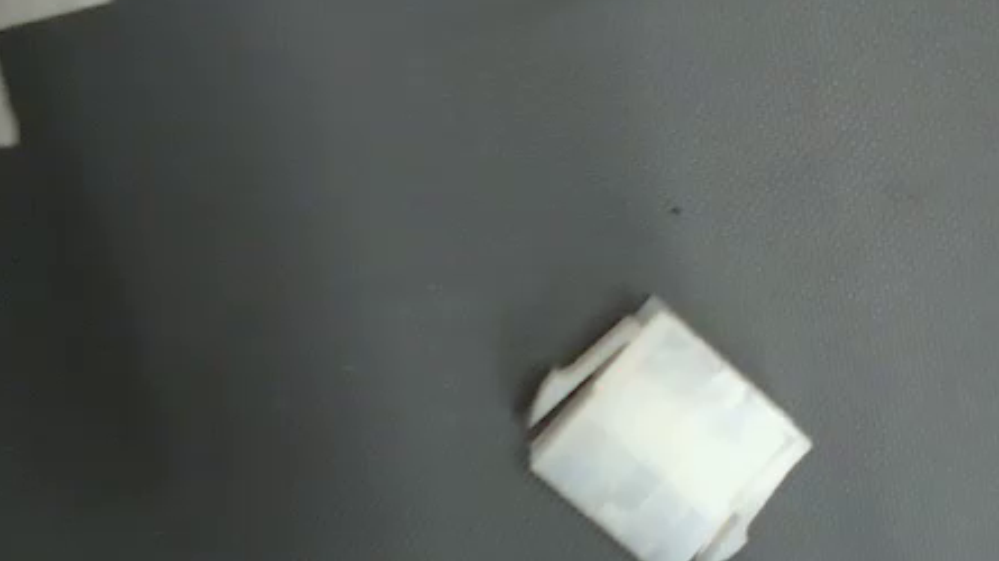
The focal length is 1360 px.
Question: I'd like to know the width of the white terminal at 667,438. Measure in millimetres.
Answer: 29 mm

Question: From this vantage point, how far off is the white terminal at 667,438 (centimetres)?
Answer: 16.1 cm

